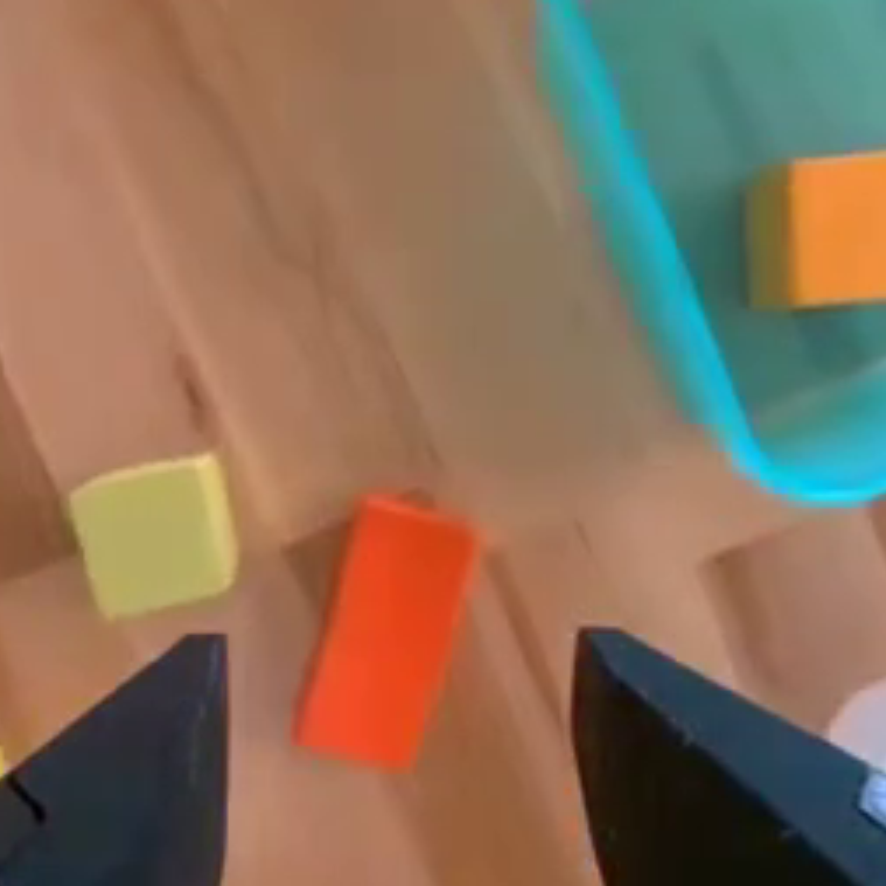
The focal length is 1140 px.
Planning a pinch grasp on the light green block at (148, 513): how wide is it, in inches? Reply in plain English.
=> The span of the light green block at (148, 513) from edge to edge is 1.3 in.
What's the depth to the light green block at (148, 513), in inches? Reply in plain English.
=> The depth of the light green block at (148, 513) is 9.9 in.
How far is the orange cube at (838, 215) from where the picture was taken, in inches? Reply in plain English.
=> The estimated depth of the orange cube at (838, 215) from the camera is 9.3 in.
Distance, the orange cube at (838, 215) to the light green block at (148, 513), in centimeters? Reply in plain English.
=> The orange cube at (838, 215) and the light green block at (148, 513) are 15.9 cm apart.
